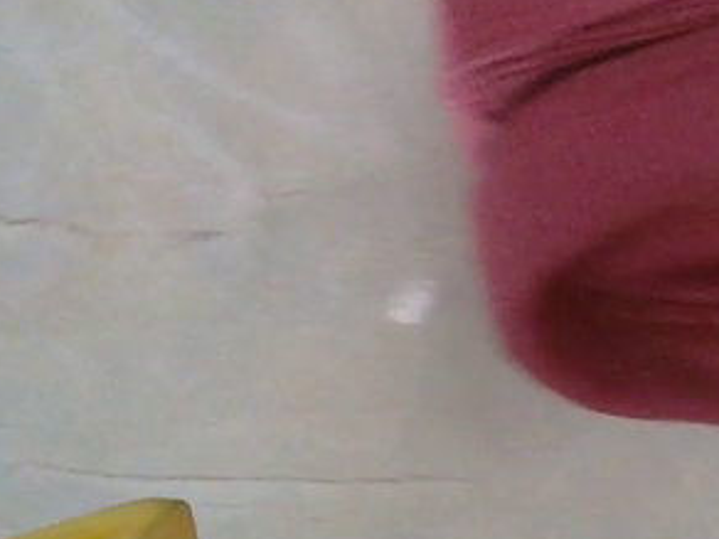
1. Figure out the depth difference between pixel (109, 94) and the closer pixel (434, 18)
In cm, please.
2.5 cm
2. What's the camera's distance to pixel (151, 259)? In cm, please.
17.0 cm
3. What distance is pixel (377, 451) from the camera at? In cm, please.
17.1 cm
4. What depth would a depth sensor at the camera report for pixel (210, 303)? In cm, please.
17.0 cm
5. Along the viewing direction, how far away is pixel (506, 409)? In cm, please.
15.8 cm
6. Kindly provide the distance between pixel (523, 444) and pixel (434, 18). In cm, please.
7.1 cm
